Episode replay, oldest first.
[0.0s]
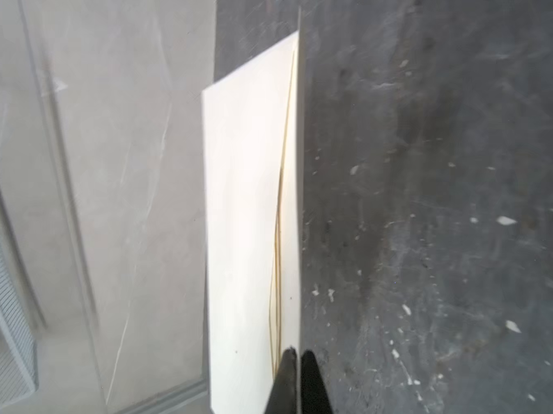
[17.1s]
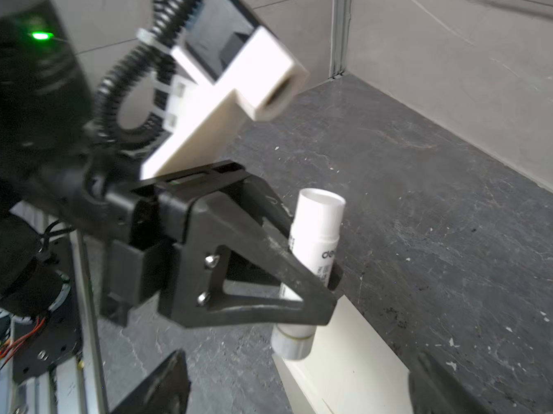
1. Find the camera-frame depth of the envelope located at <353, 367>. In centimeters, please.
31.7 cm.
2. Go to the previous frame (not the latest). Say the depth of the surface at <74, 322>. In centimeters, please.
57.7 cm.
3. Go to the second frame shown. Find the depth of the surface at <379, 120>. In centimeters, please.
61.3 cm.
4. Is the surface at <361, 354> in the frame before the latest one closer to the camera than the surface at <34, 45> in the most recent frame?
No.
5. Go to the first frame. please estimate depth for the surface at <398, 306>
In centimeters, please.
19.0 cm.
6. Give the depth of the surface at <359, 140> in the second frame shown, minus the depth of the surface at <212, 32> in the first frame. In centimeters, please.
12.4 cm.
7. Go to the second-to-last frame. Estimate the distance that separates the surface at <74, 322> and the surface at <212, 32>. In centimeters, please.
56.7 cm.
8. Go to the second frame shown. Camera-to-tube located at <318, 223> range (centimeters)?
13.1 cm.
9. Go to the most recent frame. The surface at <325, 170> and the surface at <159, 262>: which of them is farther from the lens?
The surface at <325, 170>.
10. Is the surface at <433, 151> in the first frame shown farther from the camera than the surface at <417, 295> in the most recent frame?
No.
